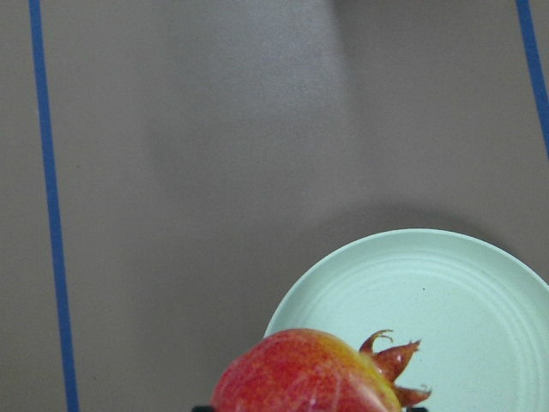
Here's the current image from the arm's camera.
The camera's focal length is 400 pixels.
In camera coordinates, pixel (461, 211) has a depth of 30.7 centimeters.
The distance from the camera to pixel (215, 87) is 33.0 centimeters.
In camera coordinates, pixel (479, 143) has a depth of 30.9 centimeters.
Seen from the camera, pixel (255, 99) lies at a depth of 32.6 centimeters.
The actual distance between pixel (191, 395) and pixel (321, 397) is close to 18.8 centimeters.
Between pixel (427, 366) and pixel (321, 397), the one that lies farther from the camera is pixel (427, 366).
Looking through the camera, pixel (191, 395) is about 31.4 centimeters away.
